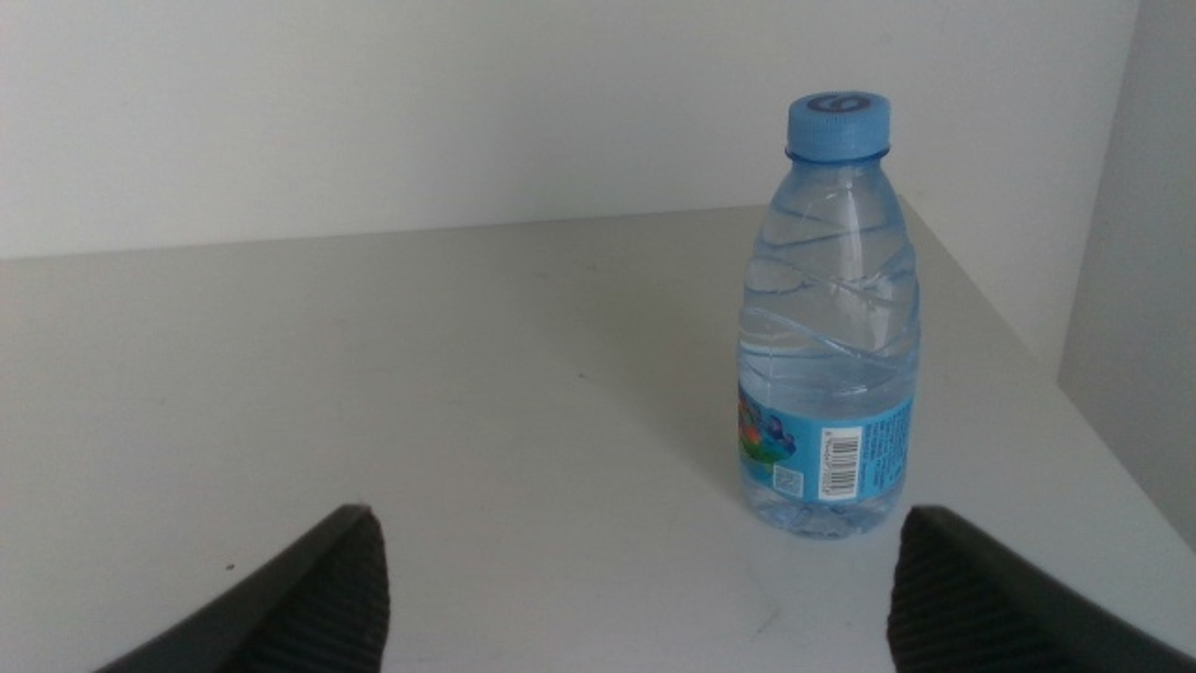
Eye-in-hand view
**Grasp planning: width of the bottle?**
0.062 meters.

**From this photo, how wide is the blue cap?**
0.030 meters.

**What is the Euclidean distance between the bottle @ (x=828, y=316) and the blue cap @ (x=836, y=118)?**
0.068 meters.

